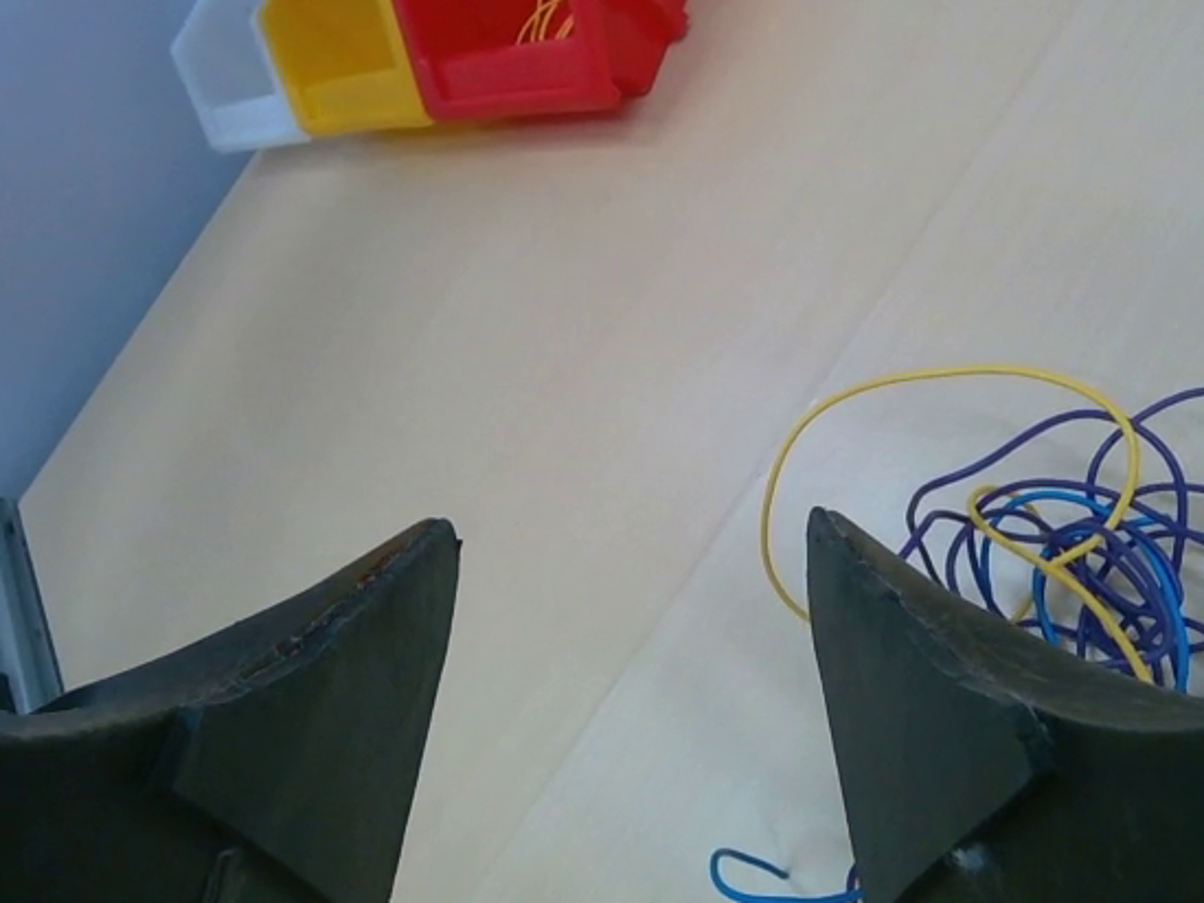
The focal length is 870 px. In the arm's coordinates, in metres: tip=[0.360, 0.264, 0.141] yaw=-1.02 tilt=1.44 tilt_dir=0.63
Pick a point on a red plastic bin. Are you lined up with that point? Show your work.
Red plastic bin: at (492, 55)
Spot straight below the gripper: (867, 677)
Offset right in the picture: about -0.114 m
Offset up in the picture: about 0.277 m
Picture right, in the arm's axes = (cos(yaw), sin(yaw)) = (cos(-1.02), sin(-1.02)) = (0.523, -0.852)
Picture up, in the arm's axes = (-sin(yaw), cos(yaw)) = (0.852, 0.523)
Move = offset right * picture right + offset up * picture up = -0.114 * (0.523, -0.852) + 0.277 * (0.852, 0.523) = (0.176, 0.242) m
Target = tip + move = (0.360, 0.264) + (0.176, 0.242) = (0.536, 0.506) m
Distance to move = sqrt(0.176^2 + 0.242^2) = 0.299 m
Lined up (within 0.02 m)? 0.299 >= 0.02, so no
